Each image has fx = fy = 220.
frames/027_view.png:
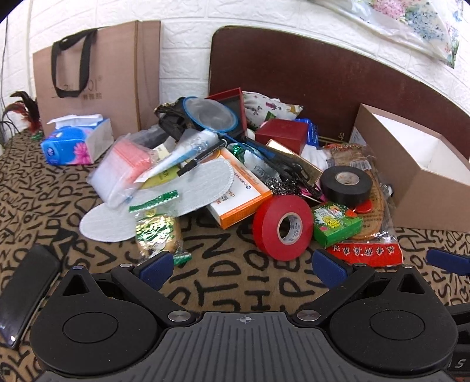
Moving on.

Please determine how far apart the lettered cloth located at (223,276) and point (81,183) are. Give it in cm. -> 28.0 cm
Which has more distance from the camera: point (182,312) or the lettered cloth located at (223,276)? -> the lettered cloth located at (223,276)
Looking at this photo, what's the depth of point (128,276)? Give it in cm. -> 8.0 cm
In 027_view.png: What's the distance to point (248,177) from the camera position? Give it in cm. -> 25.4 cm
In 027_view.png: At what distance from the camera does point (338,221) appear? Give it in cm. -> 24.3 cm
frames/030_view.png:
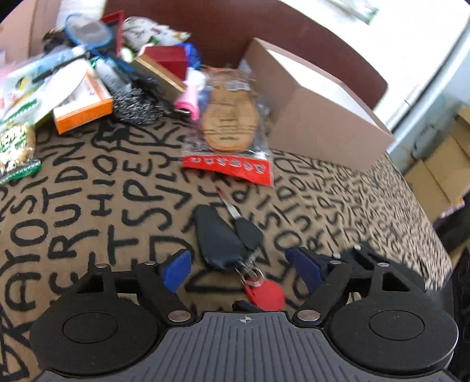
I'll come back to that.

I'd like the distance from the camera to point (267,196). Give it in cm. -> 25.8 cm
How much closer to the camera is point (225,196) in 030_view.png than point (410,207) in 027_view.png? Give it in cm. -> 3.7 cm
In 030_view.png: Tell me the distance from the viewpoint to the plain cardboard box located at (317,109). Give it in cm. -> 28.5 cm
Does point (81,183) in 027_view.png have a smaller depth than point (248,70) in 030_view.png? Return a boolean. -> true
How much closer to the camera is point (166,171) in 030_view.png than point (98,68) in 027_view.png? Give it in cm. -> 8.0 cm
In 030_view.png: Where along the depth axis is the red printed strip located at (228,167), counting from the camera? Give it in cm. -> 23.6 cm
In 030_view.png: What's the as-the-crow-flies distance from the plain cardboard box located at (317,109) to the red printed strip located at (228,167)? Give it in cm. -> 16.3 cm
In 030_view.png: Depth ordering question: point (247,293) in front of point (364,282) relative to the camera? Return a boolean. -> false
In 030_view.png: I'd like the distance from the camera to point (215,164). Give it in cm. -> 23.3 cm
